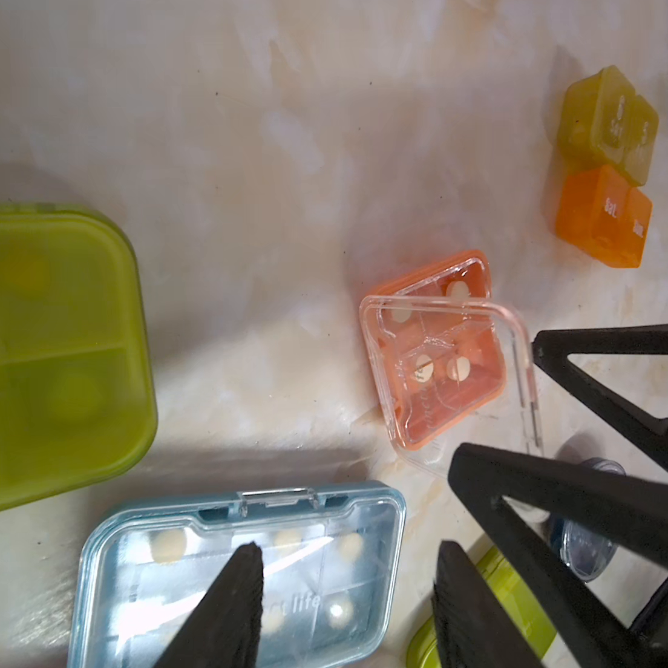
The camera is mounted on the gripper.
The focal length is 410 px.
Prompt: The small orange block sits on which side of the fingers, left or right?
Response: right

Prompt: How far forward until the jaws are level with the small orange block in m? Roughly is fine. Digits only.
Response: 0.17

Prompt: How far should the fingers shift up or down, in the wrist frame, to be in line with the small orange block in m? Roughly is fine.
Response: up by 0.05

